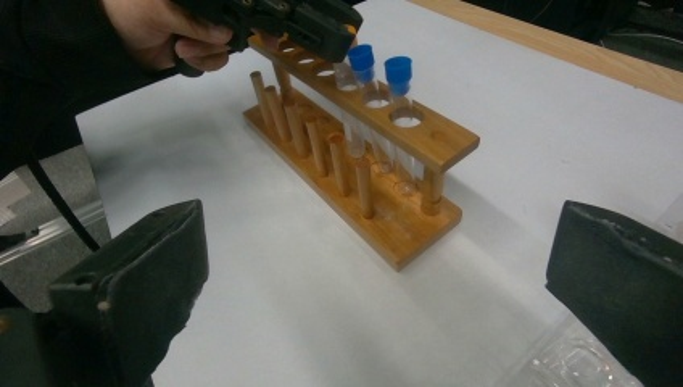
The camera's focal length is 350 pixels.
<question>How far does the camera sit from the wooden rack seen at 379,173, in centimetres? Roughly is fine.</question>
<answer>30</answer>
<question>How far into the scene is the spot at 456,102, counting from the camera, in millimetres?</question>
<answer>376</answer>
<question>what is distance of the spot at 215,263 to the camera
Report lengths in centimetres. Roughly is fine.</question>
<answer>27</answer>
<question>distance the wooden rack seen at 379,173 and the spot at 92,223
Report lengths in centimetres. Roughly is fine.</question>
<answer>123</answer>
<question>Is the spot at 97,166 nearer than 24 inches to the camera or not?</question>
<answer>yes</answer>
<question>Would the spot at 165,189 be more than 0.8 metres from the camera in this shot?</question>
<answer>no</answer>
